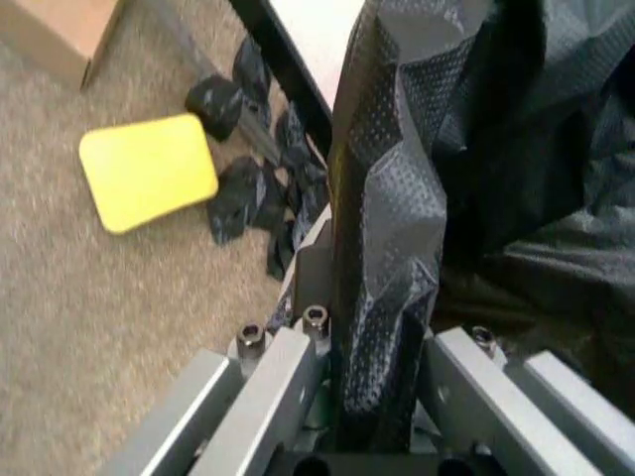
How far would I have to move to get from the surface at (415, 297) to the surface at (73, 130) in a straight line? Answer: 0.326 metres
Checking: how far is the surface at (204, 204) from the surface at (349, 330)? Answer: 0.317 metres
Along the optical axis, what's the offset from the surface at (32, 32) to the yellow card located at (149, 170)? Answer "not visible" if you can't see it. Answer: 0.063 metres
